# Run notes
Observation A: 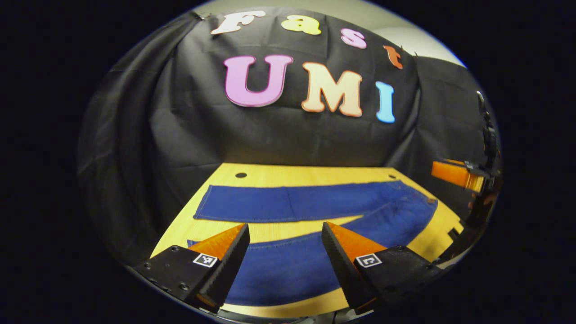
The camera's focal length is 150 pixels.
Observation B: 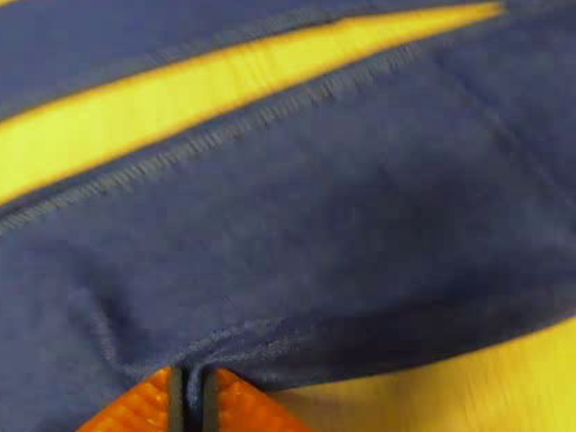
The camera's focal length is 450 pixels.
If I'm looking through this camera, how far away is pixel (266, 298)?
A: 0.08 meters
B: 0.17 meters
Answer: B
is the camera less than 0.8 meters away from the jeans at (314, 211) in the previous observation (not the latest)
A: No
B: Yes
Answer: B
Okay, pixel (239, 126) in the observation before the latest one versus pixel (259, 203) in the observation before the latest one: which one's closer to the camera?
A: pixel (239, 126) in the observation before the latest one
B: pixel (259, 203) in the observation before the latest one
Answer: B
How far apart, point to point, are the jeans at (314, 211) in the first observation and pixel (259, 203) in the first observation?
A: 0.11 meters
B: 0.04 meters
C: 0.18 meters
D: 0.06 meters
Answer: C
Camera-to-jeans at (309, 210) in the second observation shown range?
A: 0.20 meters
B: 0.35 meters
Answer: A
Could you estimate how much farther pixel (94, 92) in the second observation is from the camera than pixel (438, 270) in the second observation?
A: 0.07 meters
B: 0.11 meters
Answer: A
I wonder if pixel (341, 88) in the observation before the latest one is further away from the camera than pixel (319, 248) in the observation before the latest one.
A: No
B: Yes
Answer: B
